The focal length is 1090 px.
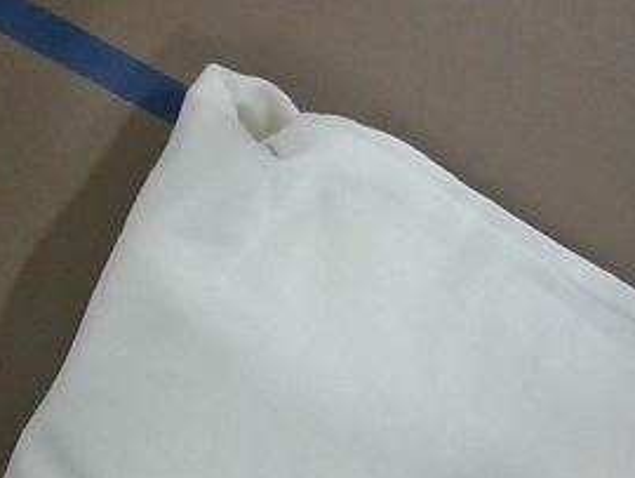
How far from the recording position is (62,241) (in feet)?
0.837

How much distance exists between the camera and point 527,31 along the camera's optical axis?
0.293m

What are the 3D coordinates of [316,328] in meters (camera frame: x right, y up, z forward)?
(0.000, -0.021, 0.265)

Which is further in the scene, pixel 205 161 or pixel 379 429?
pixel 379 429

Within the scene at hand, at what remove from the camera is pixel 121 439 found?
0.251 meters

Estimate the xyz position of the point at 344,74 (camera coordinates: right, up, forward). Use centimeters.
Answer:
(0.7, 4.2, 27.7)

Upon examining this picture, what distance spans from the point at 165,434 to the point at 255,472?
24 mm

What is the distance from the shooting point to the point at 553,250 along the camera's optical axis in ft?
0.955

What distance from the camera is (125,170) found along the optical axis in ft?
0.852

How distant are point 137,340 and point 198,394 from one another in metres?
0.019

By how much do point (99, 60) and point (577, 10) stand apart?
5.09 inches

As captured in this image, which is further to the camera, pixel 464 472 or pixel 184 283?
pixel 464 472

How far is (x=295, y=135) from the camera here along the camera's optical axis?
25.9 centimetres

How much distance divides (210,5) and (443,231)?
81 millimetres

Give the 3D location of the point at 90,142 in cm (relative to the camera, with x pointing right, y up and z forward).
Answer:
(-5.4, 2.3, 25.7)

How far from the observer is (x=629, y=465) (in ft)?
0.999

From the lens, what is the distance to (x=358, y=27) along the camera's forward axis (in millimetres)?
278

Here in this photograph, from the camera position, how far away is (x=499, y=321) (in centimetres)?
28.5

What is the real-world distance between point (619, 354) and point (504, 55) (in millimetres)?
84

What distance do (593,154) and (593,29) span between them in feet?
0.110
